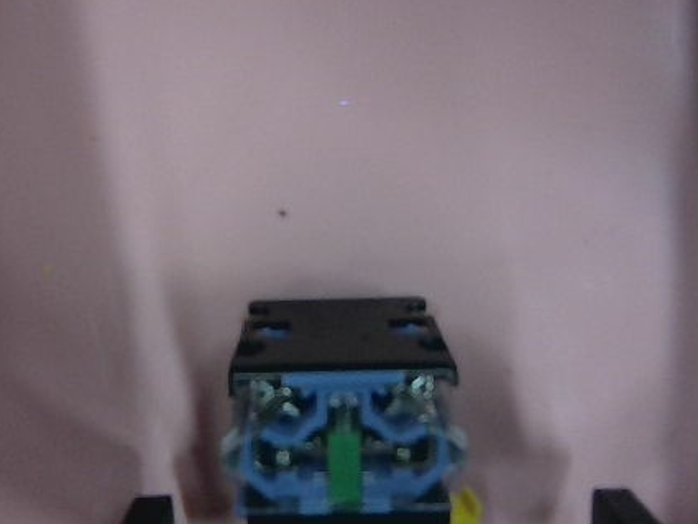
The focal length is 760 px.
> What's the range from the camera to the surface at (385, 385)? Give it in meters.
Close to 0.115 m.
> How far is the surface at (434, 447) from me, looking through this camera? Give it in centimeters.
About 11.8 cm from the camera.
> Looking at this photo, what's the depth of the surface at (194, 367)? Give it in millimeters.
Around 140 mm.
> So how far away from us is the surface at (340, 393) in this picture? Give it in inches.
About 4.5 in from the camera.
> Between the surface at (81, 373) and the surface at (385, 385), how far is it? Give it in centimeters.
About 6.0 cm apart.
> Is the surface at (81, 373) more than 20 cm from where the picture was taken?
no
